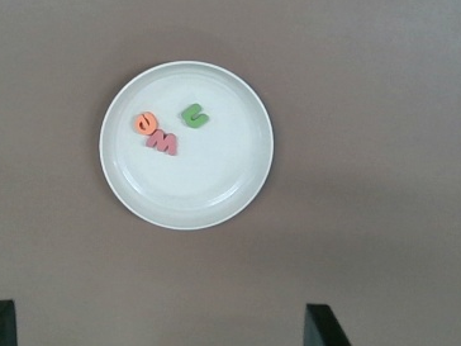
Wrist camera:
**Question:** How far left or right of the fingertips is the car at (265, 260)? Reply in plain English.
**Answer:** No car in view, so I can't say.

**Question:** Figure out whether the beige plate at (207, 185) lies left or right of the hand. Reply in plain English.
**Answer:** In this image, the beige plate at (207, 185) sits on the gripper's right.

